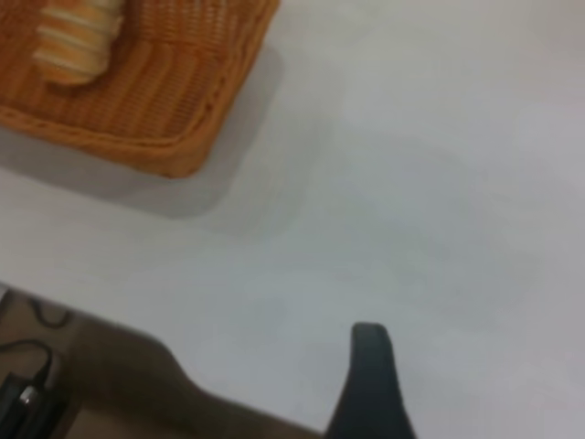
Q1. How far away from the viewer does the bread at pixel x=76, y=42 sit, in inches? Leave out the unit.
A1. 18.4

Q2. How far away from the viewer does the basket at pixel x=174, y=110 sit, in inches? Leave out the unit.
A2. 19.0

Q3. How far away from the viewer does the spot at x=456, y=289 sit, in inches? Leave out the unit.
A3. 16.9

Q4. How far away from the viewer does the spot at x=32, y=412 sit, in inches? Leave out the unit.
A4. 44.8

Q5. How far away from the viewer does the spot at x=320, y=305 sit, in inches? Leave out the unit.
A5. 16.7

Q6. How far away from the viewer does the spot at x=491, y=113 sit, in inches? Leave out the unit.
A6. 19.8

